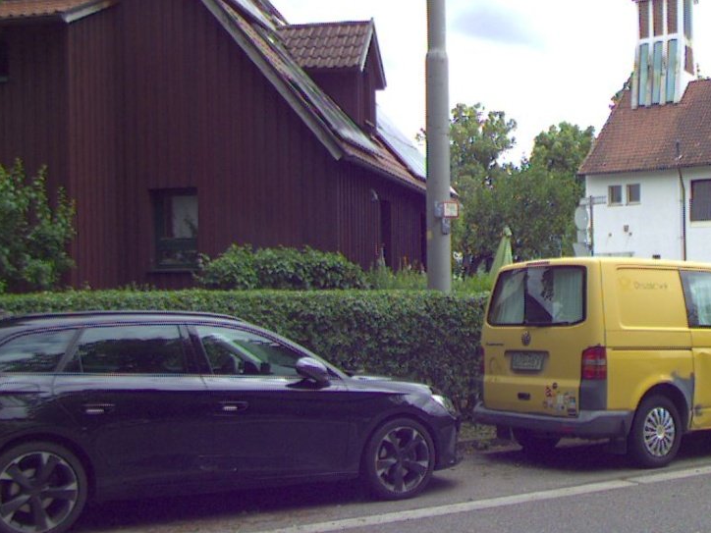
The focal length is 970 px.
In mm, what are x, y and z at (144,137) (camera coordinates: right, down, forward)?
(-3539, -2095, 17072)

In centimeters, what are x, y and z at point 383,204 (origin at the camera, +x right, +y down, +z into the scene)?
(60, -118, 1951)

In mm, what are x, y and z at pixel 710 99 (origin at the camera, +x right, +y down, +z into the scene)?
(20559, -9270, 54387)

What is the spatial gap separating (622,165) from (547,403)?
4790 centimetres

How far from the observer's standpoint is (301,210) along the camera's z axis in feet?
53.4

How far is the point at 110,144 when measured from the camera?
17.2m

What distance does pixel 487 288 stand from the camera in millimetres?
9940

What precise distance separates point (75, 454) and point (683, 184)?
4999 cm

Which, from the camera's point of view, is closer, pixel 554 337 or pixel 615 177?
pixel 554 337

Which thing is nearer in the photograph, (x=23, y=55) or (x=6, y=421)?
(x=6, y=421)

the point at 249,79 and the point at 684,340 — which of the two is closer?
the point at 684,340

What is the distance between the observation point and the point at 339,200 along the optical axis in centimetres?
1646

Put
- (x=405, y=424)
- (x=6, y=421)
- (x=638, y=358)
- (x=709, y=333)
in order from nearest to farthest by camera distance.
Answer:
1. (x=6, y=421)
2. (x=405, y=424)
3. (x=638, y=358)
4. (x=709, y=333)

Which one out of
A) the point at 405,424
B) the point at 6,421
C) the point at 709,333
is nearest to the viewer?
the point at 6,421

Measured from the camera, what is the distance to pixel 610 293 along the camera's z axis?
8.78m

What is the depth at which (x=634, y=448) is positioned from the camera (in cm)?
871

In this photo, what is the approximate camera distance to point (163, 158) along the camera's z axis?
16987 millimetres

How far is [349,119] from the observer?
1948 centimetres

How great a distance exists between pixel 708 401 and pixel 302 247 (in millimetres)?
7783

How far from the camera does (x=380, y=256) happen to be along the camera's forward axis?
63.9 feet

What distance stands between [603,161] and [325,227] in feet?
135

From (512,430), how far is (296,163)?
744 cm

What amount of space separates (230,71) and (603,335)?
32.5 feet
